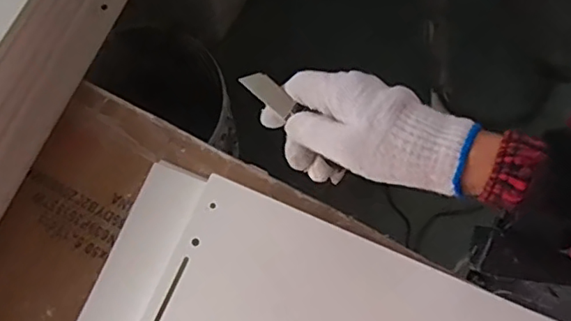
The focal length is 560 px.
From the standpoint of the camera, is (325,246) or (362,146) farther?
(325,246)

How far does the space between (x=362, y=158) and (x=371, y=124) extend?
2.3 cm

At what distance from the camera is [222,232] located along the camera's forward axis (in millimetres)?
453

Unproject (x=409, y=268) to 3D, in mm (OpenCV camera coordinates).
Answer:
(97, 83, 445)

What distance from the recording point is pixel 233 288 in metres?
0.451

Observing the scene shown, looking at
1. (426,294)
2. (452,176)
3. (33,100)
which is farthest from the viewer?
(33,100)

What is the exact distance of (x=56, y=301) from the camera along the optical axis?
47.5cm

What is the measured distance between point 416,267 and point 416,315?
1.46 inches

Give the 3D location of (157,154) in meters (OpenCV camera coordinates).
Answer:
(-0.116, -0.006, 0.501)

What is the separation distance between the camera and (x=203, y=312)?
443mm

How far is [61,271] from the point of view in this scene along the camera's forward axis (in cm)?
47.8

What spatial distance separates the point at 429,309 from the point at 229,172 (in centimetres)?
20.0

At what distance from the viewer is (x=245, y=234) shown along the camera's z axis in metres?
0.455

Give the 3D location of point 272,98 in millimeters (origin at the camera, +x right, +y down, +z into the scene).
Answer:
(-10, -47, 411)

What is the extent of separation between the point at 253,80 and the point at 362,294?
0.190 meters

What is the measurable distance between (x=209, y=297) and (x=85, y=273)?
11.5 centimetres

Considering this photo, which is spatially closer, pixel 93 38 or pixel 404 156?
pixel 404 156

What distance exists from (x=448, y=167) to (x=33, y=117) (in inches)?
14.49

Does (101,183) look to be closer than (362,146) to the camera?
No

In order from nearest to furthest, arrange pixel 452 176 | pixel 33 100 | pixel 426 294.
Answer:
1. pixel 452 176
2. pixel 426 294
3. pixel 33 100

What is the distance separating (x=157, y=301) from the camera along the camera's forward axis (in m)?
0.446

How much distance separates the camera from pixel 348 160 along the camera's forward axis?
368 mm

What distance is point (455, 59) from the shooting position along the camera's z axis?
1.323 m
